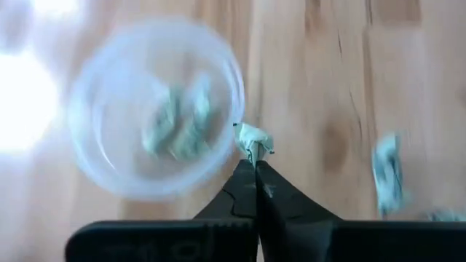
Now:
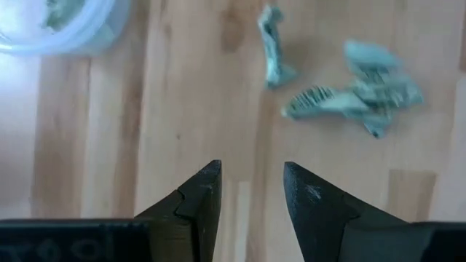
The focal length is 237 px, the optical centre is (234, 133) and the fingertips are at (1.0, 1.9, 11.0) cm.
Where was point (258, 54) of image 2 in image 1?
[365, 175]
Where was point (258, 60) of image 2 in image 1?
[366, 182]
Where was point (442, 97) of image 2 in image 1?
out of view
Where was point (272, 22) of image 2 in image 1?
[396, 152]
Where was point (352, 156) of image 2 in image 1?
out of view
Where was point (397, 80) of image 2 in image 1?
out of view
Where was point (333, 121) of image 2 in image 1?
out of view
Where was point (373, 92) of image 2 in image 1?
out of view
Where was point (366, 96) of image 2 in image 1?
out of view
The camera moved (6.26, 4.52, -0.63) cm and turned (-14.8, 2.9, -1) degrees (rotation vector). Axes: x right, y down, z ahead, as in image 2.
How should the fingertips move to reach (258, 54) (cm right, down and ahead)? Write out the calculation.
Match in image 1: (365, 175)
Lens distortion: small
Corrected for the turn = (365, 175) rotated by (14.8, -2.9, 1) degrees = (348, 115)
Disparity in x = 348 - 258 = 90 px
Pixels from centre = 348 - 234 = 114 px
Depth = (focal length × move right - pixels from centre × move ahead) / disparity = (237 × 6.26 - 114 × (-0.63)) / 90 = (1483.62 - (-71.82)) / 90 = 1555.44 / 90 = 17.3 cm
Right of the camera = (x - centre x) × depth / focal length = (258 - 234) × 17.3 / 237 = 1.8 cm
Down from the camera = (y - centre y) × depth / focal length = (54 - 133) × 17.3 / 237 = -5.8 cm
From the fingertips = (right, down, depth) - fingertips = (1.8, -5.8, 17.3) - (1.0, 1.9, 11.0) = (0.8, -7.7, 6.3) cm
If I closed now, would that point be between the fingertips? no
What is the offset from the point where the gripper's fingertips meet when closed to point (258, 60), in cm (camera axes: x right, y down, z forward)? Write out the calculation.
Match in image 1: (366, 182)
Lens distortion: small
Corrected for the turn = (366, 182) rotated by (14.8, -2.9, 1) degrees = (348, 122)
Disparity in x = 348 - 258 = 90 px
Pixels from centre = 348 - 234 = 114 px
Depth = (focal length × move right - pixels from centre × move ahead) / disparity = (237 × 6.26 - 114 × (-0.63)) / 90 = (1483.62 - (-71.82)) / 90 = 1555.44 / 90 = 17.3 cm
Right of the camera = (x - centre x) × depth / focal length = (258 - 234) × 17.3 / 237 = 1.8 cm
Down from the camera = (y - centre y) × depth / focal length = (60 - 133) × 17.3 / 237 = -5.3 cm
From the fingertips = (right, down, depth) - fingertips = (1.8, -5.3, 17.3) - (1.0, 1.9, 11.0) = (0.8, -7.2, 6.3) cm
If I closed now, would that point be between the fingertips? no
